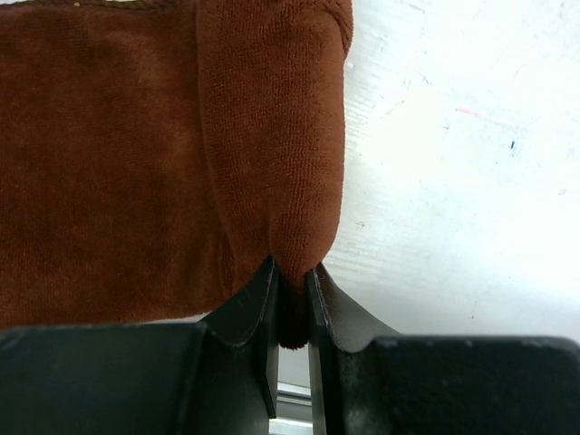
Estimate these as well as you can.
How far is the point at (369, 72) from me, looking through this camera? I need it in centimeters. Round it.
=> 18 cm.
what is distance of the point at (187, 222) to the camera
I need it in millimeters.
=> 169 mm.
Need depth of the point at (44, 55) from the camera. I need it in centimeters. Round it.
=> 15 cm.
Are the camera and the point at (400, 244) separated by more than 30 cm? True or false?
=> False.
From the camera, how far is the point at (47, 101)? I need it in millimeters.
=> 155 mm.
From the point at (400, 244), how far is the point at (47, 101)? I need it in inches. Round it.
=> 7 in.
